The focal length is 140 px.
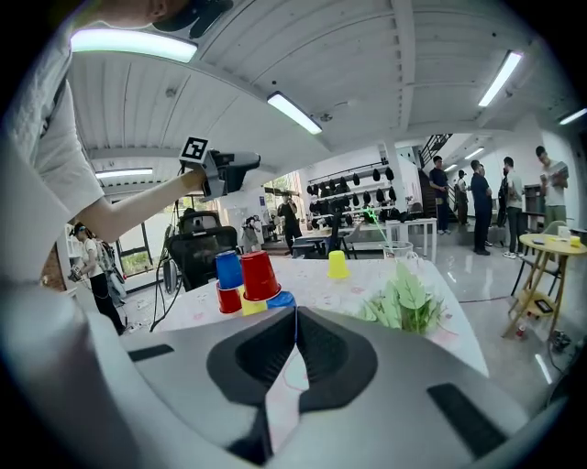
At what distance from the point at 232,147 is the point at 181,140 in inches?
43.51

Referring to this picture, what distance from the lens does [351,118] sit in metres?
2.139

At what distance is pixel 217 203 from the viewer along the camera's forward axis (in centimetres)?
470.2

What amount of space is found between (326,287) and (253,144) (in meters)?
3.397

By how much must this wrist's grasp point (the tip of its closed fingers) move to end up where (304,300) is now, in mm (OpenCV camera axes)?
(26, 101, 222)

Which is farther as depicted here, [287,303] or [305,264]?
[305,264]

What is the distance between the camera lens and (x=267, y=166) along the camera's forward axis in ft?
13.104

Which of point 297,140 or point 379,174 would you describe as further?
point 297,140

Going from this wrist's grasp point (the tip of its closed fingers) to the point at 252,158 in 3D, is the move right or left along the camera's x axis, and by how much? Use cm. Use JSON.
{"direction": "left", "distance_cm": 9.9}

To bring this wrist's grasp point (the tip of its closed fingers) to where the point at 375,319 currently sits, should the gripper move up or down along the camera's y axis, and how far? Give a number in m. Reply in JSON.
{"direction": "down", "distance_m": 0.061}

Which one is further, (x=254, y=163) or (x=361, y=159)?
(x=361, y=159)

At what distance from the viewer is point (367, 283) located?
1.141ft

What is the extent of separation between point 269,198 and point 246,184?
1.068 metres

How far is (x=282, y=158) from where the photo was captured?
3.607 m

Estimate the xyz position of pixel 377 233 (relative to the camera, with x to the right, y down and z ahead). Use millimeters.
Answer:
(2106, -159, 3312)

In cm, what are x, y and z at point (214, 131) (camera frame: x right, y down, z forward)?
(-150.0, -196.8, 192.5)

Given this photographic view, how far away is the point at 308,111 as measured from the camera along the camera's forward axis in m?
1.899

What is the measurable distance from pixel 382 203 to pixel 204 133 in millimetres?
3721

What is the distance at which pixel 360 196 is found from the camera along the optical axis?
280.8 cm

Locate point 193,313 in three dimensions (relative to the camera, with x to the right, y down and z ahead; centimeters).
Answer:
(-29.3, 21.1, 31.0)

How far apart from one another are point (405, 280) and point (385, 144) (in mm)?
3803

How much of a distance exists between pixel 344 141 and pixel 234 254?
4002 mm

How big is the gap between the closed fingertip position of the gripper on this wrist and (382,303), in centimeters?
14.8

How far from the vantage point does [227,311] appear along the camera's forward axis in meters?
0.303

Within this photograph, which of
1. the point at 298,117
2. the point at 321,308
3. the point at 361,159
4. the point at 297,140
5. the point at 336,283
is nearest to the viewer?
the point at 321,308

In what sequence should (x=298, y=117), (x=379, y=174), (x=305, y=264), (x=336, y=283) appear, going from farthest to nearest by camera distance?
(x=379, y=174) → (x=298, y=117) → (x=305, y=264) → (x=336, y=283)

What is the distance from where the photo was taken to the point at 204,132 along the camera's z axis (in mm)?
1862
